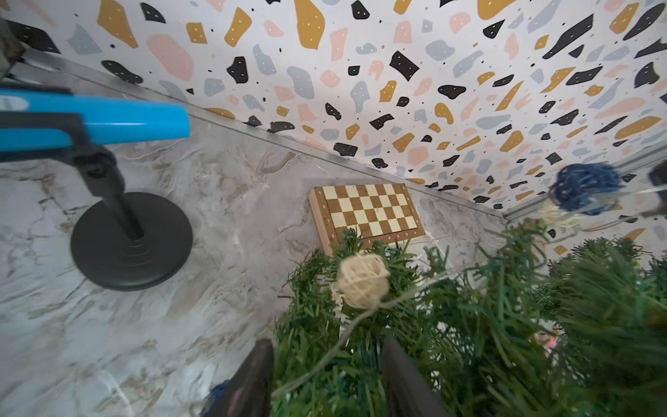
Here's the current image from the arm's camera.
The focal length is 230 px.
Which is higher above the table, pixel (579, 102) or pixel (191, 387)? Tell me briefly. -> Pixel (579, 102) is higher.
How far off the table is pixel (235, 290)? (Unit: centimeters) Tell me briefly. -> Its height is 0.0 cm.
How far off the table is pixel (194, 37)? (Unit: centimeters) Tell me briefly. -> It's 9.5 cm up.
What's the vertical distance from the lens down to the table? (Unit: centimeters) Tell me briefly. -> The camera is at 34.8 cm.
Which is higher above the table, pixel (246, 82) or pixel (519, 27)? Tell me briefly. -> It's pixel (519, 27).
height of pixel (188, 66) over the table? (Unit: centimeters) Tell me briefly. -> Its height is 4.8 cm.
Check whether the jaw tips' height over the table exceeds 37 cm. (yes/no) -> No.
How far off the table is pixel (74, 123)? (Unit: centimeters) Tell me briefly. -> It's 19.9 cm up.
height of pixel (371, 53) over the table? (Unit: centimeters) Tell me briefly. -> It's 19.1 cm up.
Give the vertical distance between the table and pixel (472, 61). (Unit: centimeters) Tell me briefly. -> It's 25.3 cm up.
